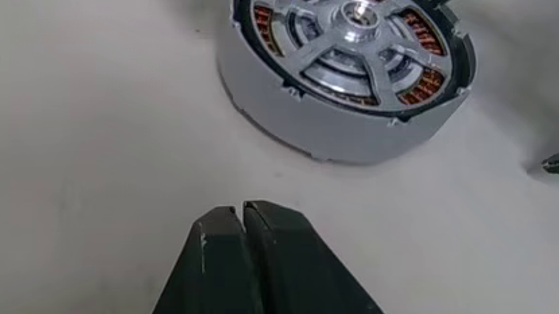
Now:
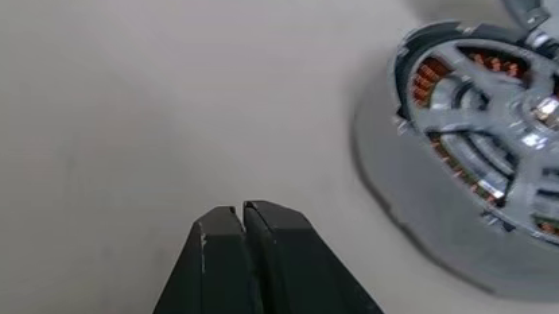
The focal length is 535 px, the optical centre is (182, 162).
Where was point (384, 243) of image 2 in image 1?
[341, 250]
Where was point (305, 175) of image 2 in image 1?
[263, 191]
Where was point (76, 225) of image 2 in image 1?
[46, 263]
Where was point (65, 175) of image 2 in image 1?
[33, 215]
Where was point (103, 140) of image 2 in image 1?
[67, 177]
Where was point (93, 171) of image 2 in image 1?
[60, 208]
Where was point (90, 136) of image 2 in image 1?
[56, 174]
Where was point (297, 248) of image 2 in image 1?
on the gripper
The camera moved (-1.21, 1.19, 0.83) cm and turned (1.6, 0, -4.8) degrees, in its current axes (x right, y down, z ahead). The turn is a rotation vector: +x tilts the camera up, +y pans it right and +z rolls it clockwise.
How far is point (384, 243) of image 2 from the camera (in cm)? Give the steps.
Same point in image 1: (341, 250)
Lens distortion: small
Without the rotation = (341, 250) rotated by (-1.6, 0, 4.8) degrees = (333, 279)
Disparity in x = 333 - 384 = -51 px
Pixels from centre = 333 - 182 = 151 px
Depth = (focal length * move right - pixels from centre * move ahead) / disparity = (535 * (-1.21) - 151 * 0.83) / (-51) = (-647.35 - 125.33) / (-51) = -772.68 / (-51) = 15.2 cm
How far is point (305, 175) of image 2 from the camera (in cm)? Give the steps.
Same point in image 1: (263, 191)
Lens distortion: small
Without the rotation = (263, 191) rotated by (-1.6, 0, 4.8) degrees = (260, 213)
Disparity in x = 260 - 305 = -45 px
Pixels from centre = 260 - 182 = 78 px
Depth = (focal length * move right - pixels from centre * move ahead) / disparity = (535 * (-1.21) - 78 * 0.83) / (-45) = (-647.35 - 64.74) / (-45) = -712.09 / (-45) = 15.8 cm
